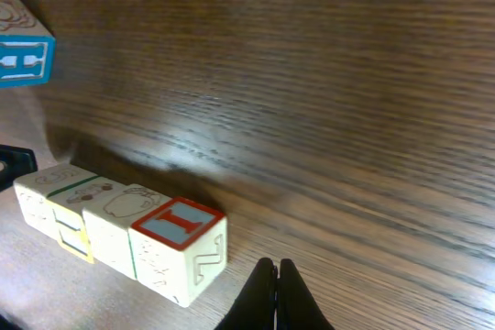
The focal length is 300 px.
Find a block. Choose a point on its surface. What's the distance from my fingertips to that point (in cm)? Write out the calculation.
Where the fingertips would meet: pixel (273, 273), depth ≈ 9.5 cm
Block: pixel (178, 235), depth ≈ 12.1 cm
Forward = object depth − fingertip depth = 12.1 − 9.5 = 2.6 cm
Right of the fingertips ≈ -3.9 cm
Down from the fingertips ≈ -0.6 cm
Distance = √(forward² + right² + down²) = √(2.6² + (-3.9)² + (-0.6)²) = 4.7 cm
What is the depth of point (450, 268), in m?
0.096
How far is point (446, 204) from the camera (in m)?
0.090
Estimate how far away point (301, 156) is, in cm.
10.8
